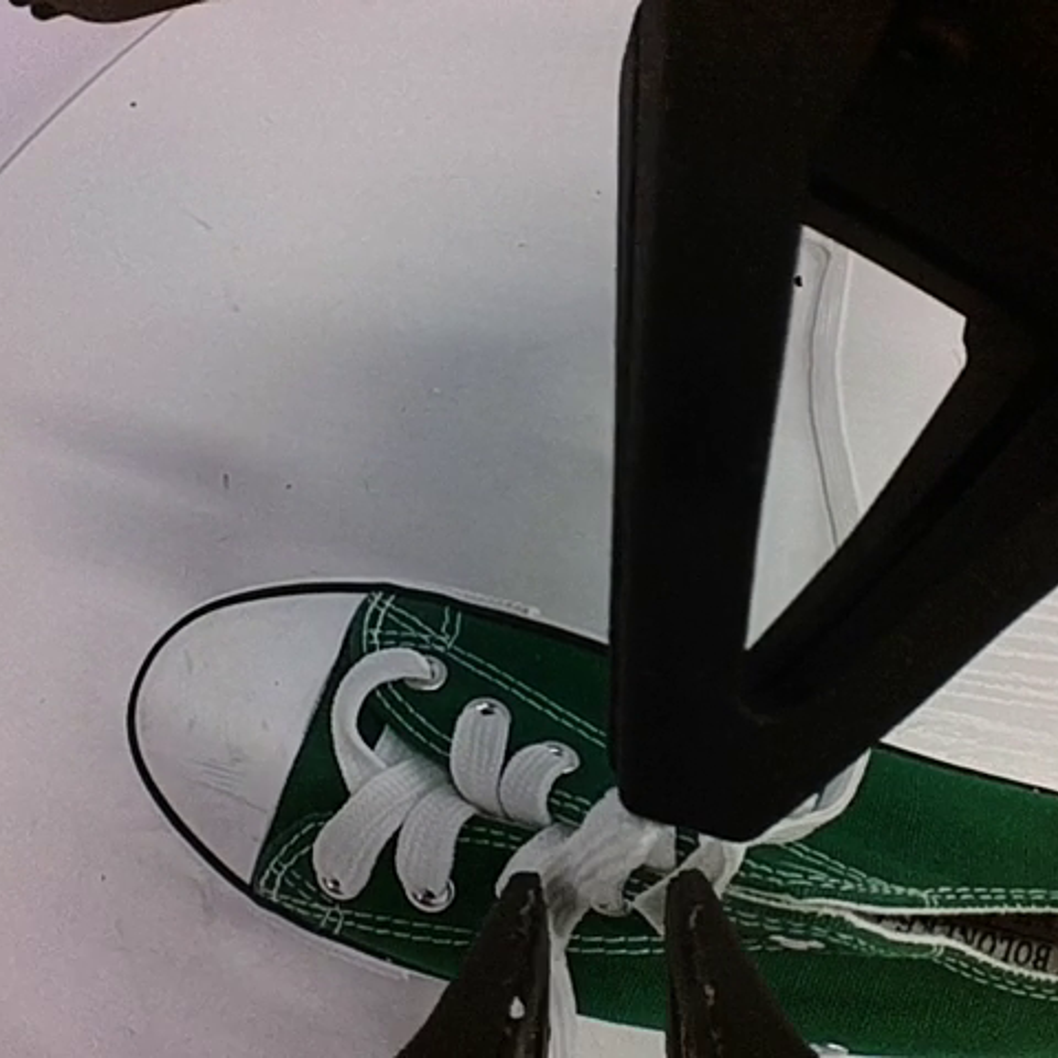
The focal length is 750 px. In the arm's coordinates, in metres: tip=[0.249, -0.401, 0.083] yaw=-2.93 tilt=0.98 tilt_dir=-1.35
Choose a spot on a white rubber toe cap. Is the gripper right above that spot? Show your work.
White rubber toe cap: at (230, 684)
Going straight down, the gripper lands at: (620, 898)
Error right in the image ≈ -0.085 m
Error up in the image ≈ 0.040 m
Image right, in the arm's axes = (cos(yaw), sin(yaw)) = (cos(-2.93), sin(-2.93)) = (-0.978, -0.210)
Image up, in the arm's axes = (-sin(yaw), cos(yaw)) = (0.210, -0.978)
Move = error right × image right + error up × image up = -0.085 × (-0.978, -0.210) + 0.040 × (0.210, -0.978) = (0.092, -0.021) m
New position = tip + move = (0.249, -0.401) + (0.092, -0.021) = (0.341, -0.422) m
Distance to move = √(0.092² + (-0.021)²) = 0.094 m
Lined up (within 0.02 m)? 0.094 ≥ 0.02, so no
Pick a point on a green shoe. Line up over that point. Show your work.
Green shoe: at (366, 750)
Going straight down, the gripper lands at: (620, 898)
Error right in the image ≈ -0.049 m
Error up in the image ≈ 0.026 m
Image right, in the arm's axes = (cos(yaw), sin(yaw)) = (cos(-2.93), sin(-2.93)) = (-0.978, -0.210)
Image up, in the arm's axes = (-sin(yaw), cos(yaw)) = (0.210, -0.978)
Move = error right × image right + error up × image up = -0.049 × (-0.978, -0.210) + 0.026 × (0.210, -0.978) = (0.053, -0.015) m
New position = tip + move = (0.249, -0.401) + (0.053, -0.015) = (0.302, -0.416) m
Distance to move = √(0.053² + (-0.015)²) = 0.055 m
Lined up already (within 0.02 m)? 0.055 ≥ 0.02, so no
